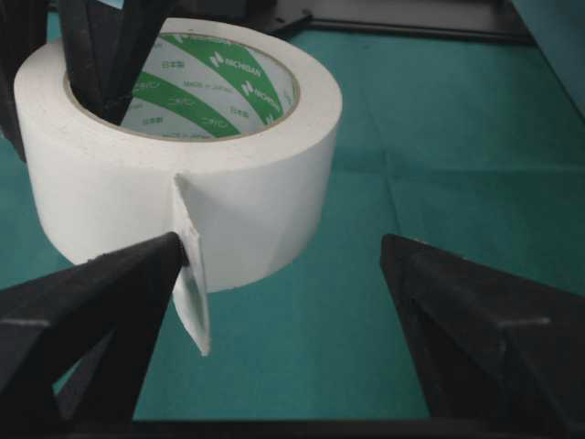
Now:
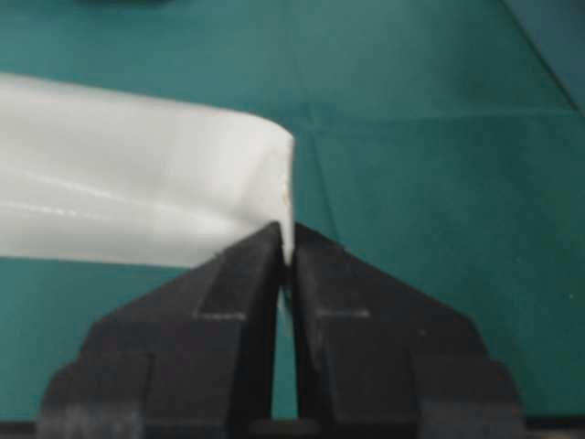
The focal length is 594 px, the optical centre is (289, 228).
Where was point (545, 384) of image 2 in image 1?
out of view
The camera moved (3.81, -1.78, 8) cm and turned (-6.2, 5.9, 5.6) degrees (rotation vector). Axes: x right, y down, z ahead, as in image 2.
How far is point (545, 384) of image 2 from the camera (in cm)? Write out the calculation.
Same point in image 1: out of view, so can't triangulate
Estimated depth ≈ 20.3 cm
